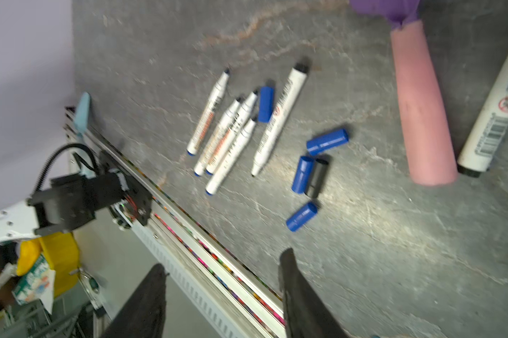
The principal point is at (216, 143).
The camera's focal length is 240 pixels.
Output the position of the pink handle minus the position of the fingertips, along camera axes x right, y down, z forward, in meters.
(0.136, -0.041, 0.062)

